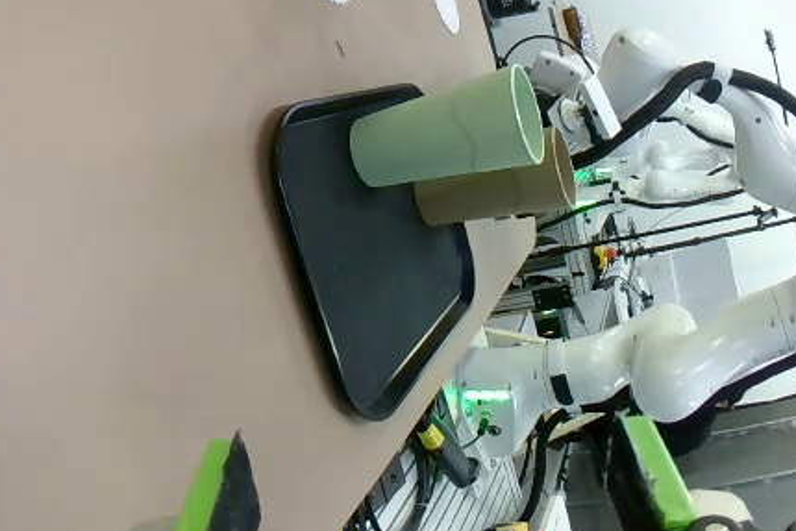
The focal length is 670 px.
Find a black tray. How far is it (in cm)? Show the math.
Pixel: (387, 280)
Edge pixels: (332, 98), (421, 373)
Span in the image = sqrt((421 - 332)^2 + (373 - 98)^2) = 289 px
Actual span: about 26.3 cm
Depth = focal length * actual span / span in the image = 670 * 26.3 / 289 = 61.0 cm
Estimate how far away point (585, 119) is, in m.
0.773
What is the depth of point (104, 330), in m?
0.309
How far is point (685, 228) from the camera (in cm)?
254.5
